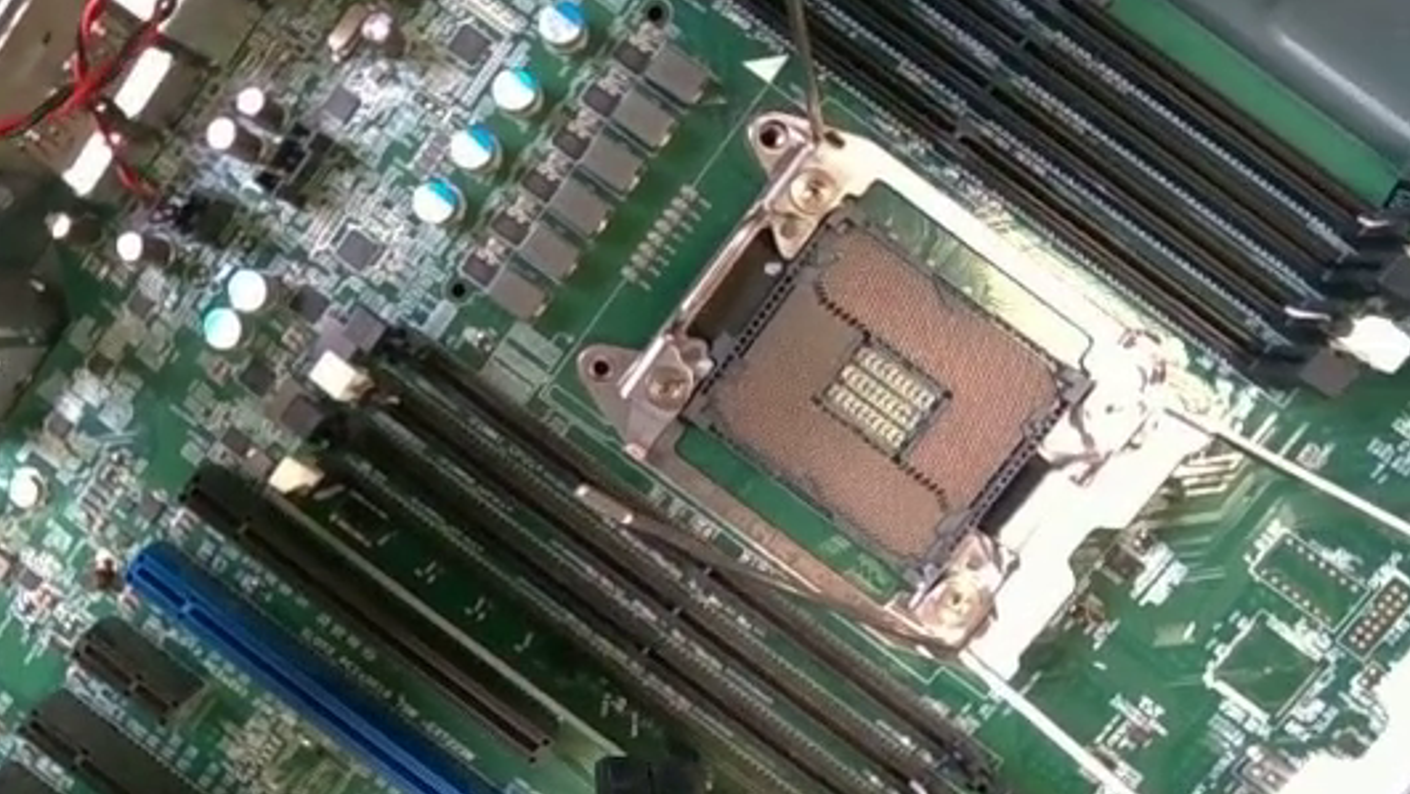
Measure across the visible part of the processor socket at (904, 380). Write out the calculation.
Real size ~ 8.0 cm
Edge pixels: (766, 567), (1012, 236)
Size in pixels = sqrt((1012 - 766)**2 + (567 - 236)**2) = 412 px
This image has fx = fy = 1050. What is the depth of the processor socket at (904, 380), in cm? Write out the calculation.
Distance from the camera = focal length * real size / size in pixels = 1050 * 8.0 / 412 = 20.4 cm
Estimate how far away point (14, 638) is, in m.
0.226
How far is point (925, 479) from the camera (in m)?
0.205
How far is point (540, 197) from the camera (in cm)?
20.8
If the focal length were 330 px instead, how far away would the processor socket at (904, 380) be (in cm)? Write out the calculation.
Distance from the camera = focal length * real size / size in pixels = 330 * 8.0 / 412 = 6.4 cm
